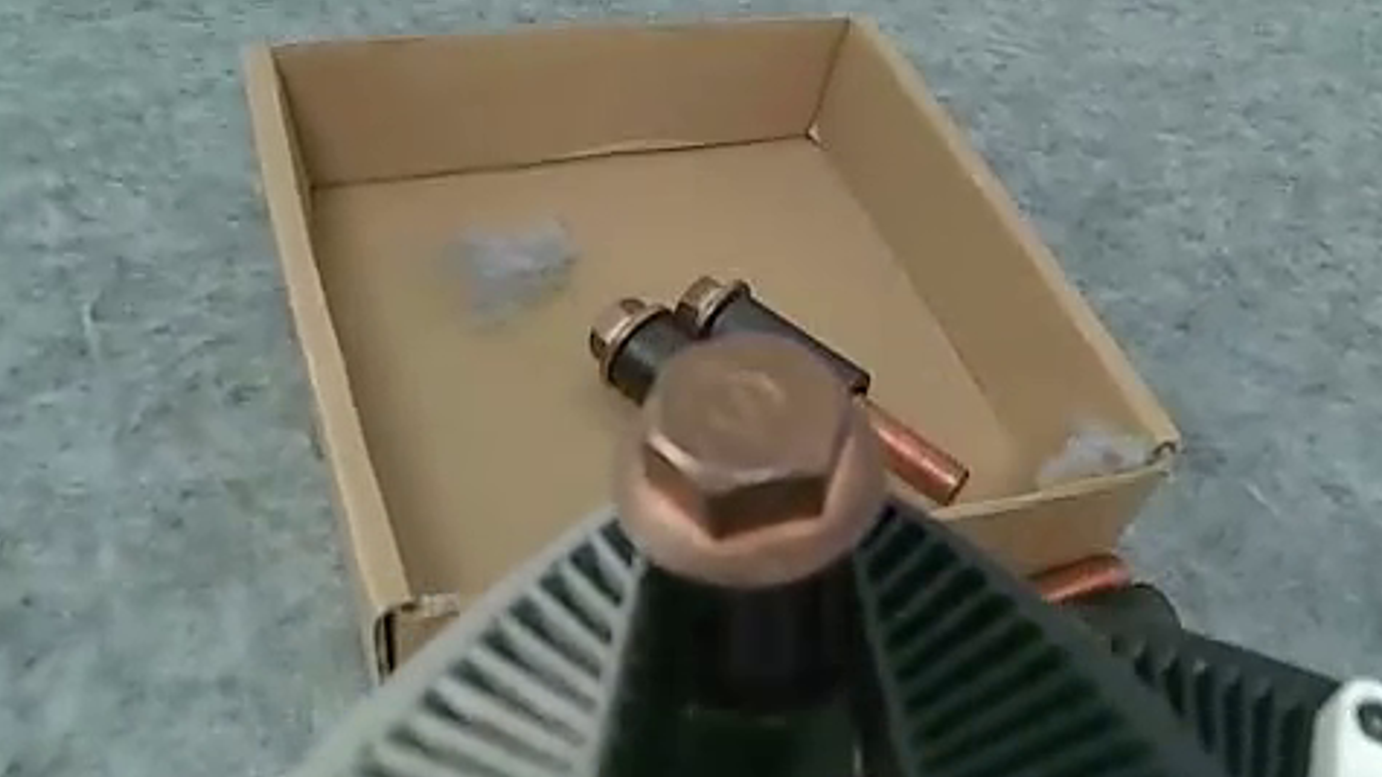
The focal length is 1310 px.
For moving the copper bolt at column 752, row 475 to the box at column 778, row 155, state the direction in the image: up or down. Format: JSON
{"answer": "up"}
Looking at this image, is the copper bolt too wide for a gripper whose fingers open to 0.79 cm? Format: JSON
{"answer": true}
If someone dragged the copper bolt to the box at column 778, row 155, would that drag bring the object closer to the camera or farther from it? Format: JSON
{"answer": "farther"}
